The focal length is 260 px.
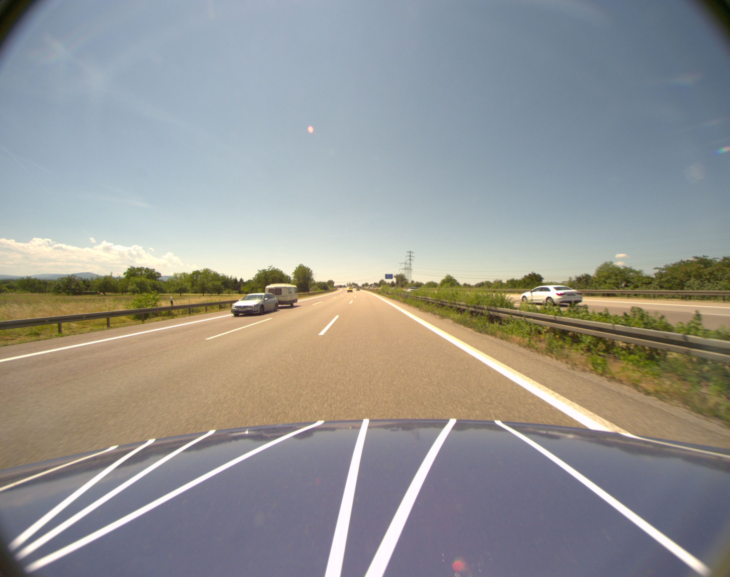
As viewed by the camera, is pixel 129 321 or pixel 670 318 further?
pixel 129 321

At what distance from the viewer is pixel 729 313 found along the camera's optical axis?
1225cm

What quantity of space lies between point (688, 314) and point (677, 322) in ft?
11.2

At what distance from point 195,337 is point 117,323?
9.63m

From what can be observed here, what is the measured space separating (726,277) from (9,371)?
121 ft

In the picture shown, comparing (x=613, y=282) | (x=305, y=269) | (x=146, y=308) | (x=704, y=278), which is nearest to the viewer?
(x=146, y=308)

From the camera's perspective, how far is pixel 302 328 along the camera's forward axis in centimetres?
1086

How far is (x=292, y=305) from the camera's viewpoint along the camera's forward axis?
2402 centimetres

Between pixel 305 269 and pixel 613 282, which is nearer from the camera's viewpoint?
pixel 613 282

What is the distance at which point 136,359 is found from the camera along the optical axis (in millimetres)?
6719

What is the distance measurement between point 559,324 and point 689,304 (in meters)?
18.8

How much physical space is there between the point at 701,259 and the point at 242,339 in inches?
3988

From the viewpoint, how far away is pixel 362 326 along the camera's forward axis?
10.7 m

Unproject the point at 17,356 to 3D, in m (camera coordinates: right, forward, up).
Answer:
(-10.38, 7.63, -1.92)

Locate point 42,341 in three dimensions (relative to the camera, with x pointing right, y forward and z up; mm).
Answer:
(-12072, 9555, -1876)

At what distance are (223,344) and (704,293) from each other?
29089 mm

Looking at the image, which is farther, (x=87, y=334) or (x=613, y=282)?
(x=613, y=282)

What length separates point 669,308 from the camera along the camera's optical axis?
1486 cm

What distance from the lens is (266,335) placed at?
9.58 m

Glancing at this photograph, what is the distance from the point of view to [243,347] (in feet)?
25.4

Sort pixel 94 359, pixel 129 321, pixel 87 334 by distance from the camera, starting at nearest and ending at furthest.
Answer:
pixel 94 359
pixel 87 334
pixel 129 321

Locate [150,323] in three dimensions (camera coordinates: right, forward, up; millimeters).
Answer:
(-12745, 15128, -1860)

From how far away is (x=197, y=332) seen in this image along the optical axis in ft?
36.4
